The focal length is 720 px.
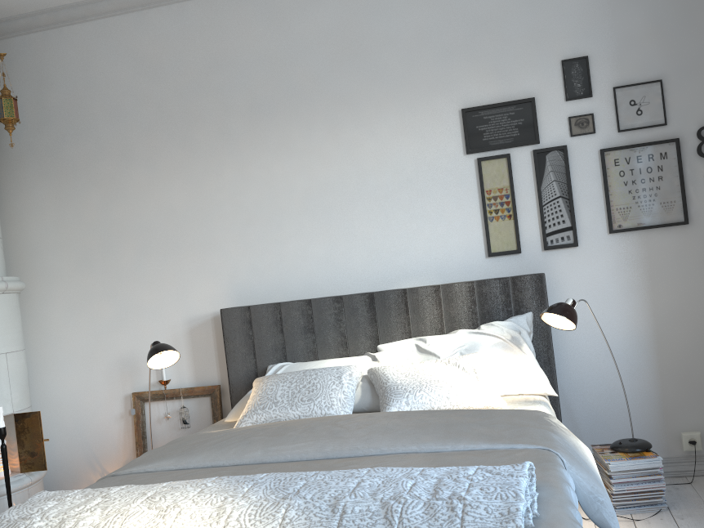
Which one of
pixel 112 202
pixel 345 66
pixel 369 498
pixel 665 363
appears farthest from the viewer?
pixel 112 202

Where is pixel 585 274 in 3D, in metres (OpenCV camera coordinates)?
(1.16, 0.05, 3.55)

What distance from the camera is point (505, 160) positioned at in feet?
11.9

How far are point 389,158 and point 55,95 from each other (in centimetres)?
201

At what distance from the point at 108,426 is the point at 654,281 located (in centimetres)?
307

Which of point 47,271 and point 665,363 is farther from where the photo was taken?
point 47,271

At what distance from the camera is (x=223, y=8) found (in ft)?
13.1

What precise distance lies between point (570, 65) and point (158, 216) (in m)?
2.33

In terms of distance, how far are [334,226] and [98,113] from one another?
153cm

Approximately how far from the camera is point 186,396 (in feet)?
13.2

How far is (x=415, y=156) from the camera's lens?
3.75 meters

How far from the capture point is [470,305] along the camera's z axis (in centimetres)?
352

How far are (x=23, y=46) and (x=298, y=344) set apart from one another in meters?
2.41

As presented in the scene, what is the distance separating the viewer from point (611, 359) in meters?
3.52

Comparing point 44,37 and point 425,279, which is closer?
point 425,279

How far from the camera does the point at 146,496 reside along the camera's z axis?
1.94m

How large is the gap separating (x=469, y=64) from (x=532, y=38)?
1.08ft

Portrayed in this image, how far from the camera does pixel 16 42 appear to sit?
4.30 meters

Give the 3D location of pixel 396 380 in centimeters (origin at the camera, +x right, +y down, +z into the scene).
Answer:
(19, 49, 300)

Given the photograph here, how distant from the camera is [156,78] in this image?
409 centimetres

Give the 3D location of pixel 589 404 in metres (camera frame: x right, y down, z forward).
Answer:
(1.18, 0.70, 3.55)

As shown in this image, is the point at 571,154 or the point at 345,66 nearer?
the point at 571,154

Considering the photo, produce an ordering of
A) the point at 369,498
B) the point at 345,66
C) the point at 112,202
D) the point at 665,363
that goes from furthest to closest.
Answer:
the point at 112,202
the point at 345,66
the point at 665,363
the point at 369,498
